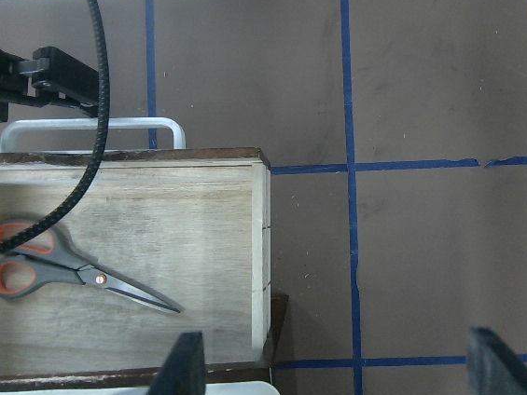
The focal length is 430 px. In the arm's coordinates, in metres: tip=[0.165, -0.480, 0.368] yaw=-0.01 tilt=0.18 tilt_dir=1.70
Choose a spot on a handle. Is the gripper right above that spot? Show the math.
Handle: at (20, 127)
Spot straight below the gripper: (321, 252)
Gap right in the image ≈ -0.274 m
Gap up in the image ≈ 0.131 m
Image right, in the arm's axes = (cos(yaw), sin(yaw)) = (cos(-0.01), sin(-0.01)) = (1.000, -0.010)
Image up, in the arm's axes = (-sin(yaw), cos(yaw)) = (0.010, 1.000)
Move = gap right × image right + gap up × image up = -0.274 × (1.000, -0.010) + 0.131 × (0.010, 1.000) = (-0.273, 0.134) m
New position = tip + move = (0.165, -0.480) + (-0.273, 0.134) = (-0.108, -0.346) m
Length of the move = √((-0.273)² + 0.134²) = 0.304 m
Lined up (within 0.02 m)? 0.304 ≥ 0.02, so no
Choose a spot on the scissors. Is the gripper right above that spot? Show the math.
Scissors: at (42, 261)
Spot straight below the gripper: (321, 252)
Gap right in the image ≈ -0.266 m
Gap up in the image ≈ 0.006 m, ignoring height (the point only appears below the landing spot because of the viewpoint)
Image right, in the arm's axes = (cos(yaw), sin(yaw)) = (cos(-0.01), sin(-0.01)) = (1.000, -0.010)
Image up, in the arm's axes = (-sin(yaw), cos(yaw)) = (0.010, 1.000)
Move = gap right × image right + gap up × image up = -0.266 × (1.000, -0.010) + 0.006 × (0.010, 1.000) = (-0.266, 0.009) m
New position = tip + move = (0.165, -0.480) + (-0.266, 0.009) = (-0.101, -0.471) m
Length of the move = √((-0.266)² + 0.009²) = 0.266 m
Lined up (within 0.02 m)? 0.266 ≥ 0.02, so no
